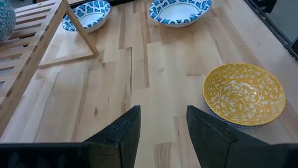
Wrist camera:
What depth would a depth sensor at the camera report for the yellow bowl at pixel (243,94)? Answer in m. Number only.
Answer:
0.289
Camera-to-surface at (243,24) range? Answer in m. Number only.
Answer:
0.409
what depth is the surface at (187,14) at
Answer in m. Number only.
Answer:
0.478
What's the as-the-crow-flies distance from the yellow bowl at pixel (243,94) to the surface at (107,25)? Answer in m. Number only.
Answer:
0.484
Could you check if the surface at (281,105) is closer to the camera than 0.5 metres? (yes/no)
Answer:
yes
The surface at (224,121) vs the surface at (13,156), which is nearer the lens?
Answer:
surface at (13,156)
Now find how far the surface at (92,38) is from the surface at (13,156). Answer in m. Number only.
Answer:
0.542
